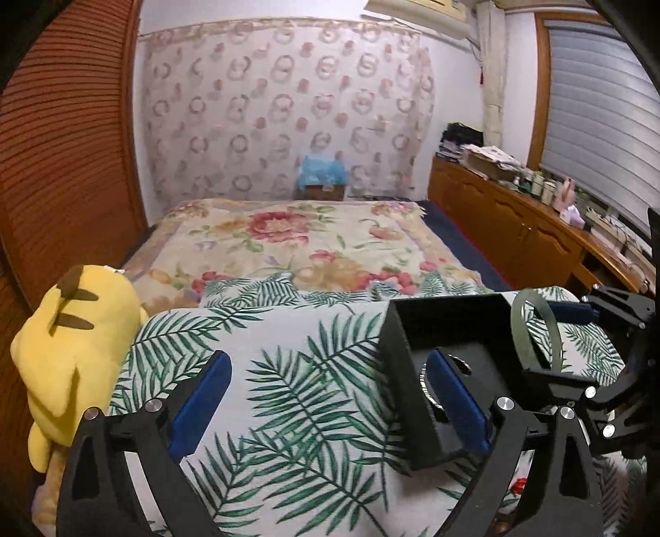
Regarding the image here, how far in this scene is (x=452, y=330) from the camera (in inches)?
8.80

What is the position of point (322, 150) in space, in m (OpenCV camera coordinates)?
(-0.056, -1.010, 1.786)

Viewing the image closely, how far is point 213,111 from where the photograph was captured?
140.3cm

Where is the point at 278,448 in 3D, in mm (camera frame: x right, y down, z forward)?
(-37, 120, 150)

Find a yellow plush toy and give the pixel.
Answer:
(66, 347)

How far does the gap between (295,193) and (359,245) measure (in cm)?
115.2

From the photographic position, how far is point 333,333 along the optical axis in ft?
0.782

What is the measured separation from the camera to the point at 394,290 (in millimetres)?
664

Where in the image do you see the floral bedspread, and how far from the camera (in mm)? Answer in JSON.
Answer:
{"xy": [289, 240], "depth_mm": 960}

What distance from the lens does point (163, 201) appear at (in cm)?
170.0

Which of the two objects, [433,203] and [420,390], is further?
[433,203]

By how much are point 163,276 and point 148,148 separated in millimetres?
1572

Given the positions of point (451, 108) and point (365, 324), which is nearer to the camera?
point (365, 324)

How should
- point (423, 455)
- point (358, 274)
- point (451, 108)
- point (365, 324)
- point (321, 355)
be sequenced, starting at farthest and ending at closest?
point (451, 108)
point (358, 274)
point (365, 324)
point (321, 355)
point (423, 455)

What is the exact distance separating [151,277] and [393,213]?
1.110 meters

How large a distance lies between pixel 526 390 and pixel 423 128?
2.196 m

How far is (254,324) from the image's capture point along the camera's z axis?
9.37 inches

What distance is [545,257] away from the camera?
1.004 meters

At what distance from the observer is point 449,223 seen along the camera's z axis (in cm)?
119.5
